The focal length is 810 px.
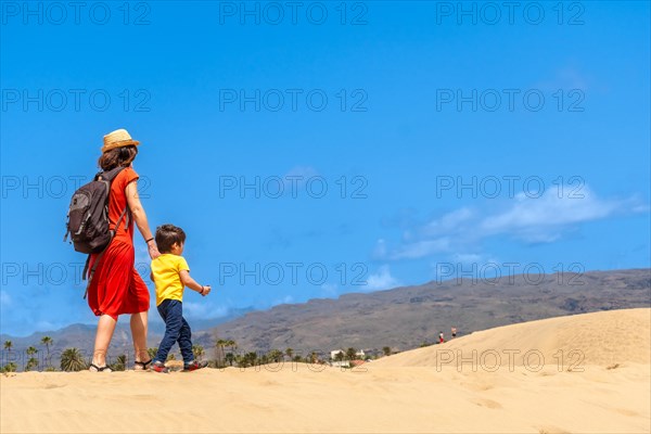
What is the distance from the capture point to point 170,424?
6613 mm

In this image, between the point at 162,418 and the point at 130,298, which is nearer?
the point at 162,418

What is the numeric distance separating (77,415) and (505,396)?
16.3 feet

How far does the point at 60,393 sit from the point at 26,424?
2.81 feet

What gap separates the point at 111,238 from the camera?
8.39 meters

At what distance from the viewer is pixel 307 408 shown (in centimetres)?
746

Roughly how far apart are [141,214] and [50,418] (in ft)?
8.77

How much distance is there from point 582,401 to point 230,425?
4963 millimetres

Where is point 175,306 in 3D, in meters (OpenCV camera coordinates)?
(-1.59, 0.95, 8.57)

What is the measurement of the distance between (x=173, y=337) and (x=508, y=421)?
357 centimetres

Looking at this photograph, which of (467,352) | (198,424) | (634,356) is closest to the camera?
(198,424)

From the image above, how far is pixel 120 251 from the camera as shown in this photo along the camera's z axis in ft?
27.7

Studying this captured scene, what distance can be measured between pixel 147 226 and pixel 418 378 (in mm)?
3691

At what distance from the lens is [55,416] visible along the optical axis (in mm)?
6430

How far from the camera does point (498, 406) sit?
8812 millimetres

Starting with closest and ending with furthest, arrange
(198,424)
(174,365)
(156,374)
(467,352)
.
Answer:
1. (198,424)
2. (156,374)
3. (174,365)
4. (467,352)

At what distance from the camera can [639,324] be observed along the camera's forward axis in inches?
1013

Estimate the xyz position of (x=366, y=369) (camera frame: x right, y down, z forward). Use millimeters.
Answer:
(505, 1891, 10070)

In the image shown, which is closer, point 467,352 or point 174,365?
point 174,365

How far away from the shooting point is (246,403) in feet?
23.8

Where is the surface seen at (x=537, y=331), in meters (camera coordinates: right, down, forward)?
(8.09, 4.37, 30.95)

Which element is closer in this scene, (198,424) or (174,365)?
(198,424)

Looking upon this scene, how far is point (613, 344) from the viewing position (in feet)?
79.8
